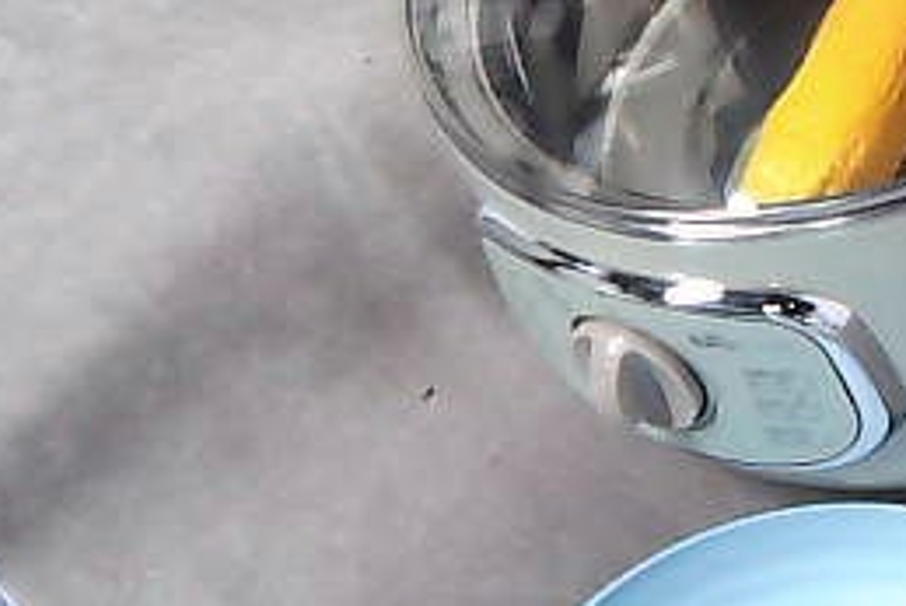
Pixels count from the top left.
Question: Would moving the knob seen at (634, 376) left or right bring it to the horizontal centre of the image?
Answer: left

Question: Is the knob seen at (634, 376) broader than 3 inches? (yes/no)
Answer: no

